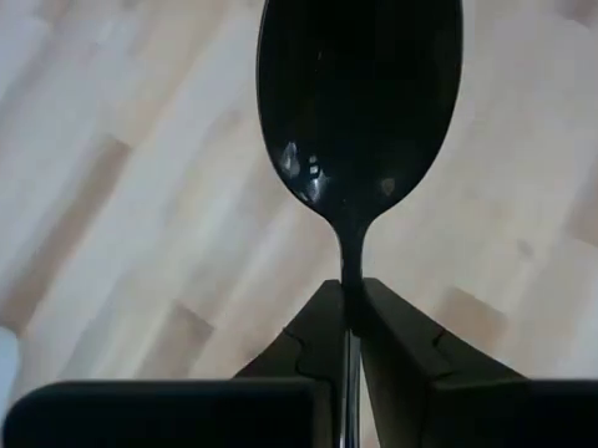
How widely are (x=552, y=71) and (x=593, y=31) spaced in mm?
46

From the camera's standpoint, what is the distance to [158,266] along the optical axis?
316mm

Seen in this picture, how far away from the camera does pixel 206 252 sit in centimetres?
31.3

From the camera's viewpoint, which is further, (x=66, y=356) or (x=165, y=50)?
(x=165, y=50)

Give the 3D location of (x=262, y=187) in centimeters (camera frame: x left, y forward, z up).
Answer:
(2.8, 31.5, 2.8)

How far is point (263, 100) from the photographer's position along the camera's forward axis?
9.3 cm

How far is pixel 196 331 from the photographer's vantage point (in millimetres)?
305

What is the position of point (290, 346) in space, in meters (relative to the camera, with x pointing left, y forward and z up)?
(0.001, 0.068, -0.021)

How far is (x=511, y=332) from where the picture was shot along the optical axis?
276mm

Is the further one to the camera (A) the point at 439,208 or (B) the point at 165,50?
(B) the point at 165,50

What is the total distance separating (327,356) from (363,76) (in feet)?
0.20

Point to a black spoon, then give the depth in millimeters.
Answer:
[359,113], 92 millimeters

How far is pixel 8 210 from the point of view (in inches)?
13.37

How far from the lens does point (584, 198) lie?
0.926ft

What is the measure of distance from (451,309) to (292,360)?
25.0cm

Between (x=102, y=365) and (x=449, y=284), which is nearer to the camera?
(x=449, y=284)

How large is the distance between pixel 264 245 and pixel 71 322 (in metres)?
0.16

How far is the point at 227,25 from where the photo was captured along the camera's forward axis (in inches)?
13.35
